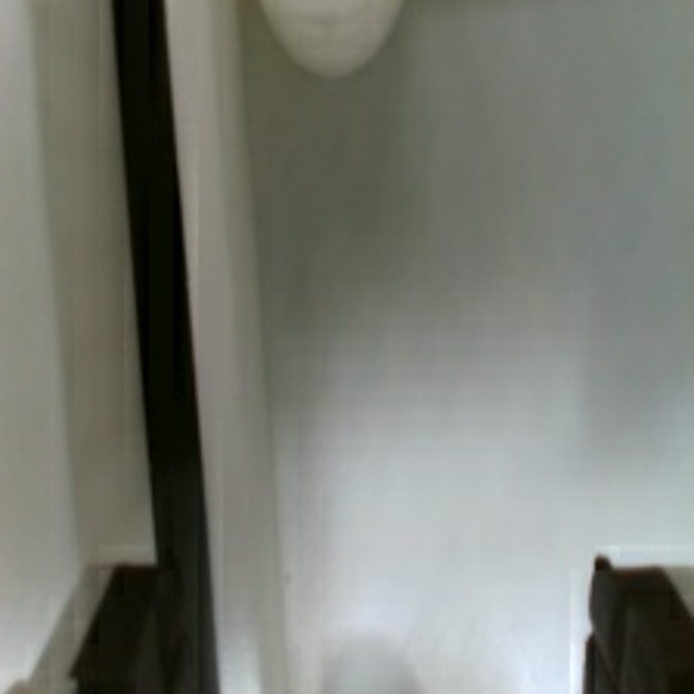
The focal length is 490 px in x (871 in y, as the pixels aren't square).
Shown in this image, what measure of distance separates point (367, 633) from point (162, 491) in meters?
0.046

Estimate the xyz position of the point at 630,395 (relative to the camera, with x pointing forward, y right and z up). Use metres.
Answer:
(0.106, 0.060, -0.006)

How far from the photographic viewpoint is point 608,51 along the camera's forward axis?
10.1cm

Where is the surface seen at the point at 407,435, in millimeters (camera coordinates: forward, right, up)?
(105, 12, -11)

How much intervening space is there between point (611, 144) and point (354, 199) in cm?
5.4

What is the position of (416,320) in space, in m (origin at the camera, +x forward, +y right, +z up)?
(0.104, 0.014, 0.002)

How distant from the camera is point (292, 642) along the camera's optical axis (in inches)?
4.23

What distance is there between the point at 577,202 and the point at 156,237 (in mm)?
84

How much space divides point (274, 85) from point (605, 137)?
69 millimetres

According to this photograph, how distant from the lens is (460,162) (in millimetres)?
101

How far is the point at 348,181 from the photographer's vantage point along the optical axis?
0.101 meters

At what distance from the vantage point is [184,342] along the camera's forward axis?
3.59 inches

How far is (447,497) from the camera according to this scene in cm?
10.6

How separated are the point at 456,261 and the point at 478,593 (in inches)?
1.61

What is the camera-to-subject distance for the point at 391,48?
0.100 meters

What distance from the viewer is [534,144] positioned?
10.2 centimetres

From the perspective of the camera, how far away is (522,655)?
0.108m

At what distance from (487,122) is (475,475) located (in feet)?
0.138
